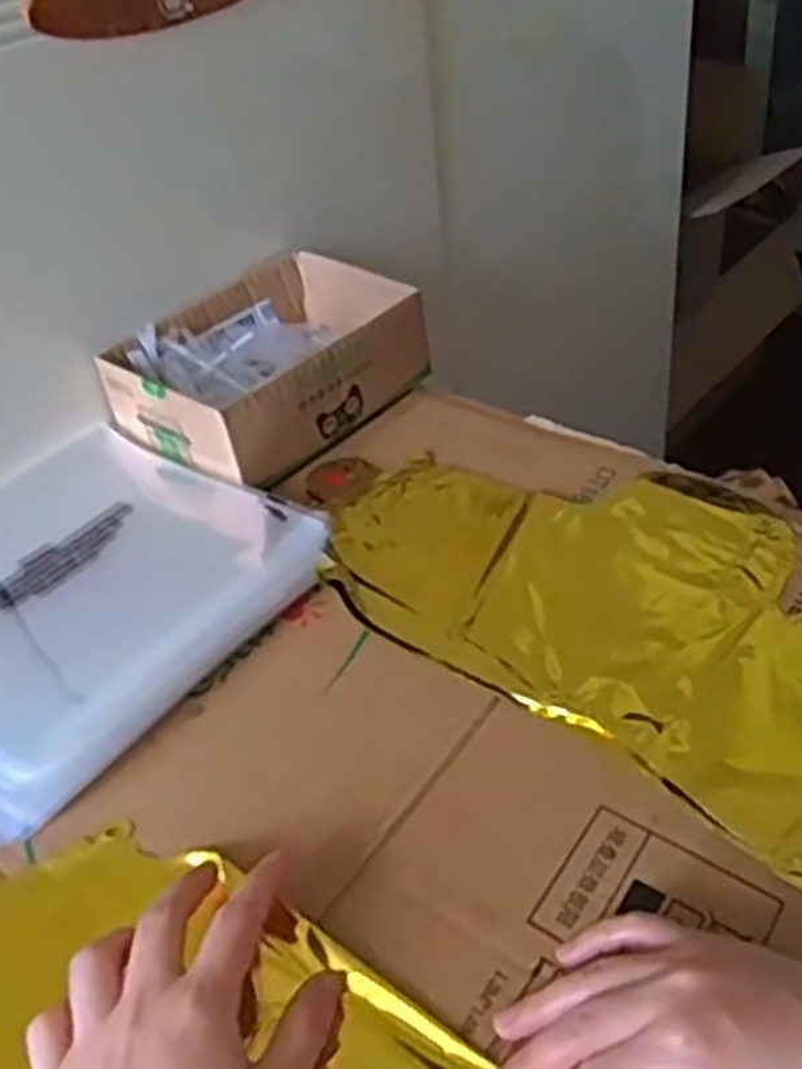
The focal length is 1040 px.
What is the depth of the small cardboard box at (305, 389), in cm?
70.5
